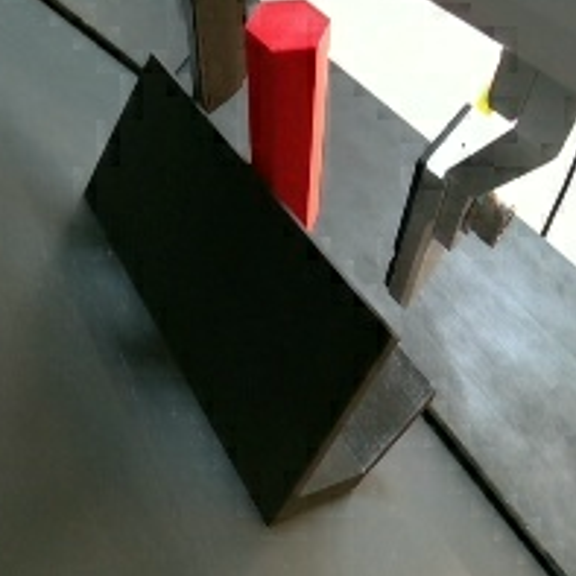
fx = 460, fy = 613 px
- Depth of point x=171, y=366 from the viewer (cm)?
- Its depth is about 13.6 cm.
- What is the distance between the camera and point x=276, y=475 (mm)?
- About 119 mm.
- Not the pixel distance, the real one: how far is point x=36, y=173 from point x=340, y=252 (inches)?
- 10.8 in
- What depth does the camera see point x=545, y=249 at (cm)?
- Depth: 41.7 cm.
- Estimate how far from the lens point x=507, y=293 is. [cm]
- Maybe 38.7 cm.
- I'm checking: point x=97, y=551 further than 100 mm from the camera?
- No.
